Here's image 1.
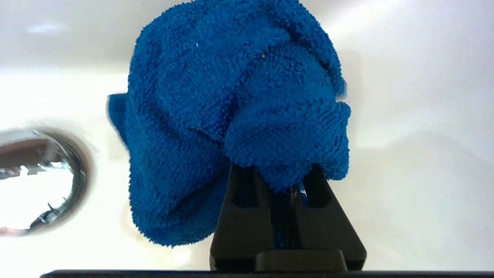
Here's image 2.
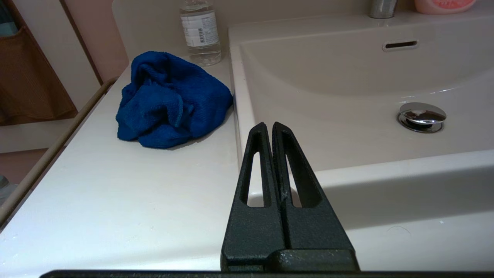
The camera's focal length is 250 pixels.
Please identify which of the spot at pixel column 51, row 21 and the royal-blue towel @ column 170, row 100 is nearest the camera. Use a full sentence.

In the depth comparison of the spot at pixel column 51, row 21 and the royal-blue towel @ column 170, row 100, the closer one is the royal-blue towel @ column 170, row 100.

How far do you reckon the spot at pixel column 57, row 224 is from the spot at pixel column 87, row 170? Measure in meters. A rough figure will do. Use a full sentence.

In the real scene, the spot at pixel column 57, row 224 and the spot at pixel column 87, row 170 are separated by 0.07 meters, point to point.

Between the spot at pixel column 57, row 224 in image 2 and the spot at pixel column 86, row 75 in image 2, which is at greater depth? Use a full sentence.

Given the spot at pixel column 57, row 224 in image 2 and the spot at pixel column 86, row 75 in image 2, the farther one from the lens is the spot at pixel column 86, row 75 in image 2.

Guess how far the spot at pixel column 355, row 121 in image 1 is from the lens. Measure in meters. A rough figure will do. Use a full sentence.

Seen from the camera, the spot at pixel column 355, row 121 in image 1 lies at a depth of 0.18 meters.

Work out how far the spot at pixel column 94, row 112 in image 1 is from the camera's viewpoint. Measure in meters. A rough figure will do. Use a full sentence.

The picture puts the spot at pixel column 94, row 112 in image 1 at a depth of 0.19 meters.

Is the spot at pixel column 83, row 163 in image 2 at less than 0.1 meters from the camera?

no

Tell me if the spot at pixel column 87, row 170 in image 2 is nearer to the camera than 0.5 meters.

yes

